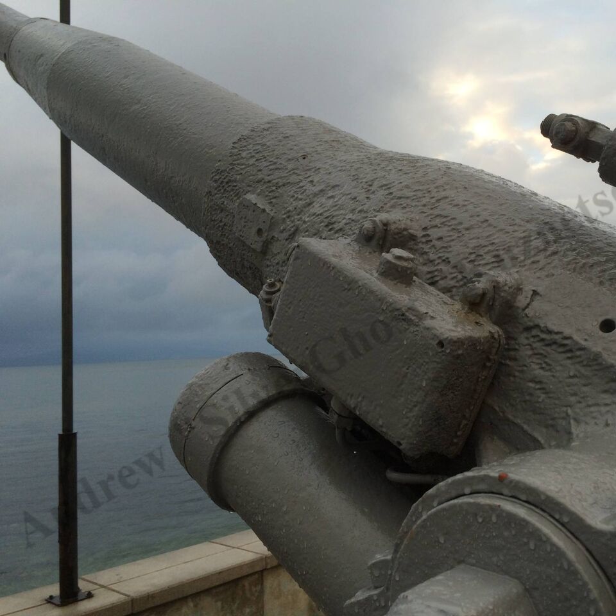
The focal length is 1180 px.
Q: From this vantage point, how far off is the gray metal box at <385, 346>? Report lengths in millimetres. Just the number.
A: 1091
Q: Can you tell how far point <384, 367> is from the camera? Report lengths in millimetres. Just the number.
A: 1093
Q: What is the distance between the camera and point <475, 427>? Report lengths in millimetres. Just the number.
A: 1142
